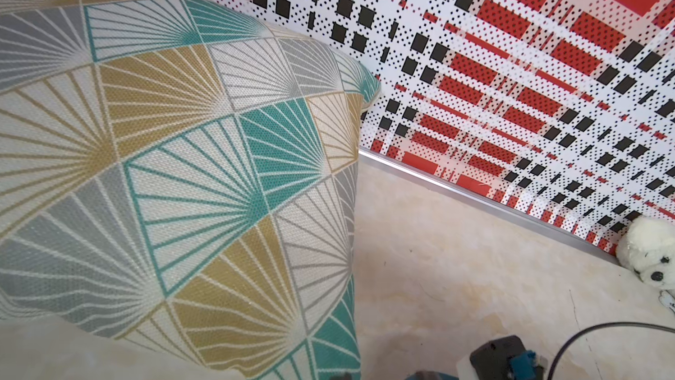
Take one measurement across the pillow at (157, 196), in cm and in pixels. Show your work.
Physical size ≈ 26.9 cm
Edges: (121, 340), (208, 1)
Apparent size = √((208 - 121)² + (340 - 1)²) = 350 px
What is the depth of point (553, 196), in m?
0.603
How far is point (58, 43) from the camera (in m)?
0.189
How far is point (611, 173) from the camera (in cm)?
54.5
